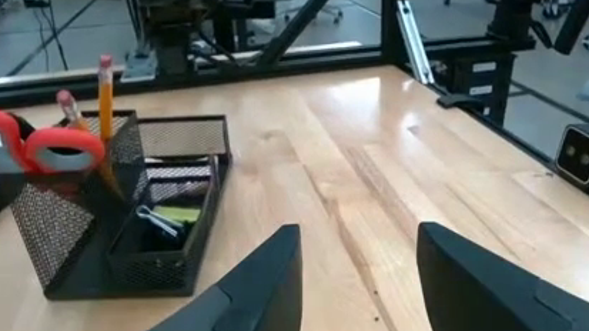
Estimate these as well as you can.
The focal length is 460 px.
Is the organizer seen at [101, 254] less than 0.1 metres from the gripper's fingertips? Return a boolean. Answer: false
